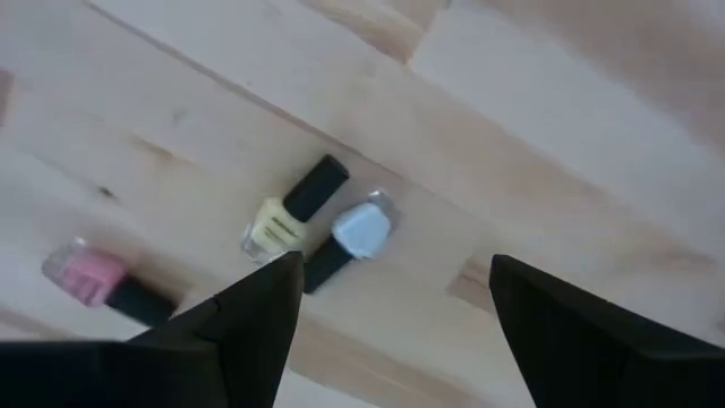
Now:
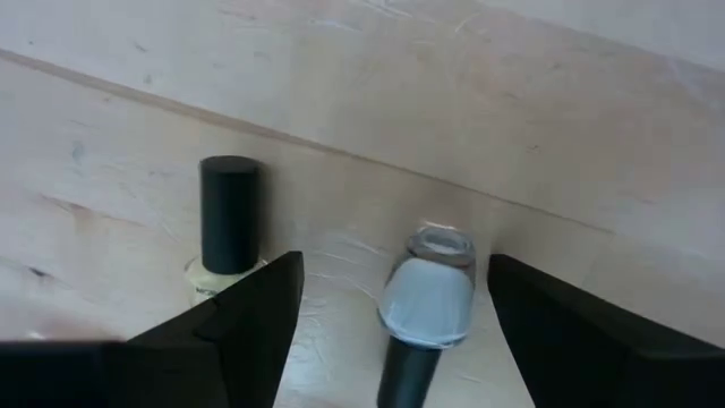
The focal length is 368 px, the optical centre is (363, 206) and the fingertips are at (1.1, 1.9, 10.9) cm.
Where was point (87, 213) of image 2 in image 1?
[169, 157]
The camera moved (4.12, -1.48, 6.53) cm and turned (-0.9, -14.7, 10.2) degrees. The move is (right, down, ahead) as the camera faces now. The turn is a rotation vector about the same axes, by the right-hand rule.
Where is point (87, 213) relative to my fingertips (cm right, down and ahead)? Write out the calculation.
Match in image 1: (169, 157)
Lens distortion: small
Without the rotation = (169, 157) rotated by (0.9, 14.7, -10.2) degrees = (271, 180)
Disparity in x = 271 - 87 = 184 px
Pixels from centre = 271 - 363 = -92 px
Depth = (focal length · move right - pixels from centre · move ahead) / disparity = (368 · 4.12 - (-92) · 6.53) / 184 = (1516.16 - (-600.76)) / 184 = 2116.92 / 184 = 11.5 cm
Right of the camera = (x - centre x) · depth / focal length = (87 - 363) · 11.5 / 368 = -8.6 cm
Down from the camera = (y - centre y) · depth / focal length = (213 - 206) · 11.5 / 368 = 0.2 cm
From the fingertips = (right, down, depth) - fingertips = (-8.6, 0.2, 11.5) - (1.1, 1.9, 10.9) = (-9.7, -1.7, 0.6) cm
Between the fingers? no
